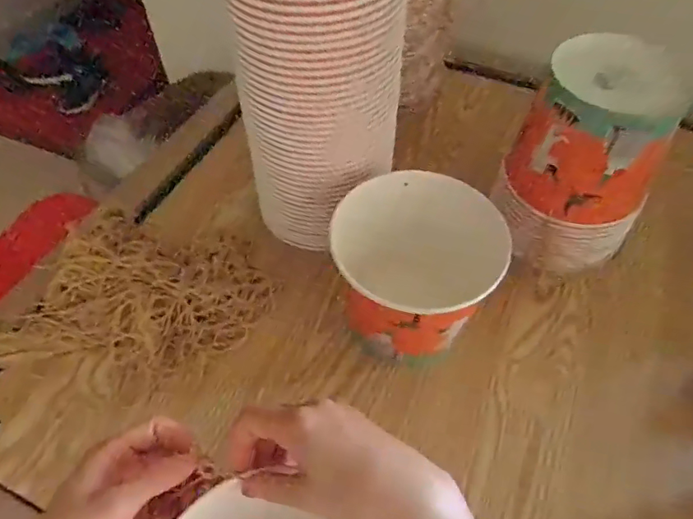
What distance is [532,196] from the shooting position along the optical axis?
0.543 meters

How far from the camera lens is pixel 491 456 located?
0.474 metres

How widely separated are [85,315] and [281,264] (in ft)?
0.691

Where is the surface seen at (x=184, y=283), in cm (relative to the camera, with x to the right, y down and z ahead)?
(-17.0, 2.6, 53.8)

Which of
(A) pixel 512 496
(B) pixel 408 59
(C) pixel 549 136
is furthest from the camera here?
(B) pixel 408 59

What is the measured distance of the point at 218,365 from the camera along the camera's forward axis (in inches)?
20.57

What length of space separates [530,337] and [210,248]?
37.2cm

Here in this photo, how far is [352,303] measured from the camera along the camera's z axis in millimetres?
564

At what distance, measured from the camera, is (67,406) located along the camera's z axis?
19.32 inches

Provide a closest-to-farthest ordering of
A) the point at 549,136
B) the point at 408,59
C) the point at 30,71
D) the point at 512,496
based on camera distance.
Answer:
1. the point at 512,496
2. the point at 549,136
3. the point at 30,71
4. the point at 408,59

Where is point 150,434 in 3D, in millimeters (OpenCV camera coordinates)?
(-133, 119, 346)

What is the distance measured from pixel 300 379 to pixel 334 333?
5.9 centimetres

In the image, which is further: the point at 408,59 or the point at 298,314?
the point at 408,59

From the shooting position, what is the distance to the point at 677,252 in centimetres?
70.5

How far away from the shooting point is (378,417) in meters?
0.495

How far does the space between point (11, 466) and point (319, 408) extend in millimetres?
331

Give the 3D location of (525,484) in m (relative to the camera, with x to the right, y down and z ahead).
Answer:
(0.163, 0.206, 0.460)

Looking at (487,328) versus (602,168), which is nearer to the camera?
(602,168)

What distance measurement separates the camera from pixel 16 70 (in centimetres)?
61.4

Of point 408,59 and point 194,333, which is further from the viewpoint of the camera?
point 408,59

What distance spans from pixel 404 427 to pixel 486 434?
7.8cm

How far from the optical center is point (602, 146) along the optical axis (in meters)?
0.472

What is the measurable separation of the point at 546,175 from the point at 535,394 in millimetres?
226
